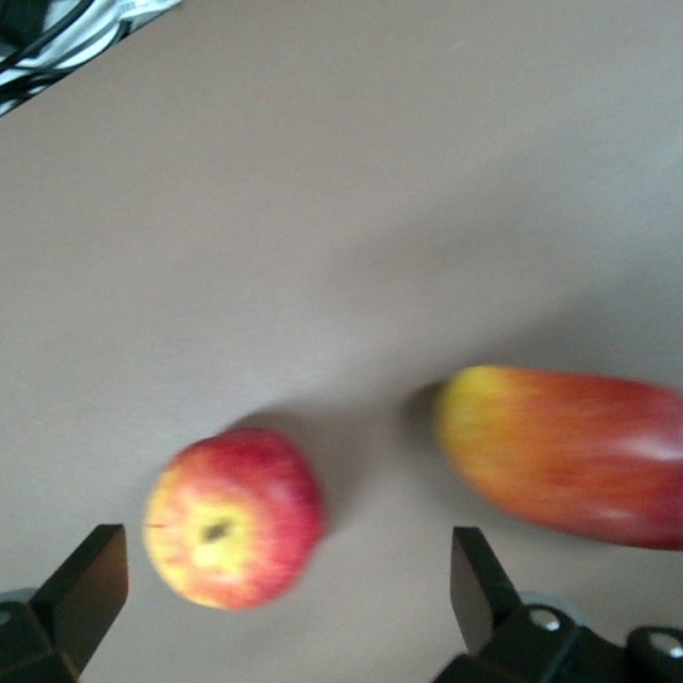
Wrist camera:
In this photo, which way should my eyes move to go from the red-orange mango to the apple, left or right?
left
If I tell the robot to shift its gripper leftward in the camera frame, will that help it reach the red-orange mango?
no
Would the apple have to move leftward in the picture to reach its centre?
no
